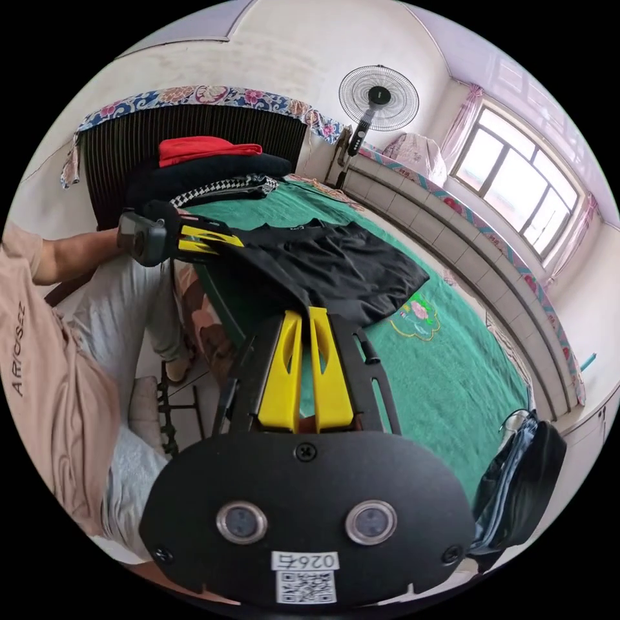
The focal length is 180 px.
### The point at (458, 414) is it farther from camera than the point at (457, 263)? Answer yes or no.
no

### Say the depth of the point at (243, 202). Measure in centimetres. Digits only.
81.5

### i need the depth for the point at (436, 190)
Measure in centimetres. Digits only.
131.7

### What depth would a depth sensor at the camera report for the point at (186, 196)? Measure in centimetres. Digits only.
59.8

